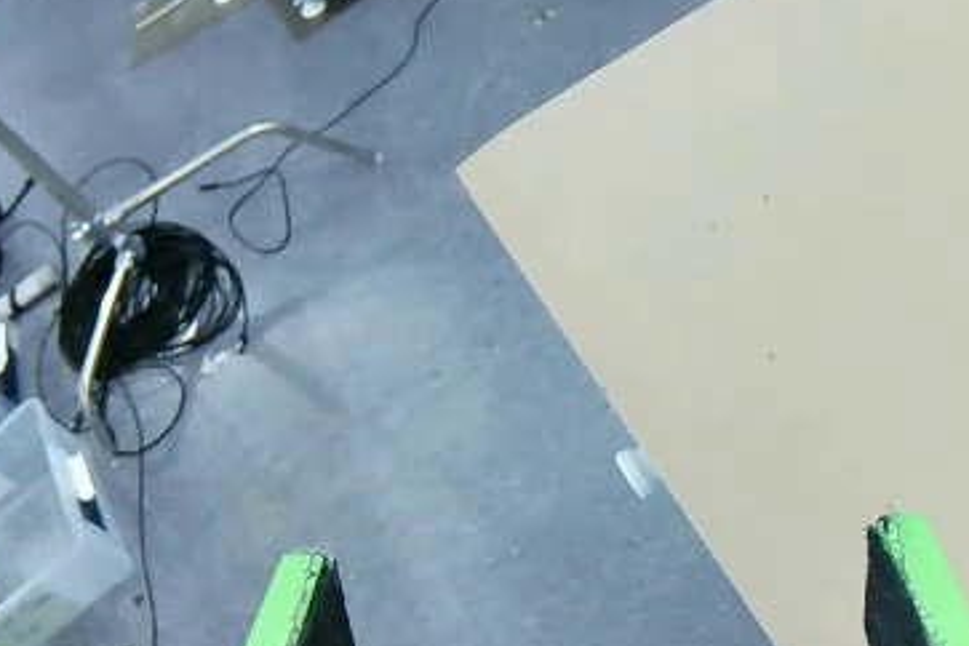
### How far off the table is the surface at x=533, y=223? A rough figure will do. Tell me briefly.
Its height is 0 centimeters.

